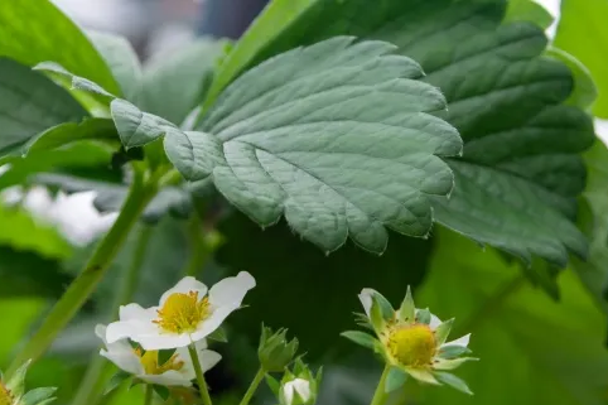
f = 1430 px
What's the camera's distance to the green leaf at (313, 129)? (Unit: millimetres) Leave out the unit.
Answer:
285
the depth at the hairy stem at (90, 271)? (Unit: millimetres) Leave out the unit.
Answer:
319
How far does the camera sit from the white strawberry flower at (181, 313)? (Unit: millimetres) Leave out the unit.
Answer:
274
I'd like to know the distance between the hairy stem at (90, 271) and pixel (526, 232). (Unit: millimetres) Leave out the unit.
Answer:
96
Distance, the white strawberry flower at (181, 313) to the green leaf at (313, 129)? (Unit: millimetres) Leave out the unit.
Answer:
46
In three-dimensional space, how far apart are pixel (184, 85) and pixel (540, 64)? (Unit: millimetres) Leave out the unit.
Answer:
106
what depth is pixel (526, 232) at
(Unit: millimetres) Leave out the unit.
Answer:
312
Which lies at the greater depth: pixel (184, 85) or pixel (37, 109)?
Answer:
pixel (184, 85)
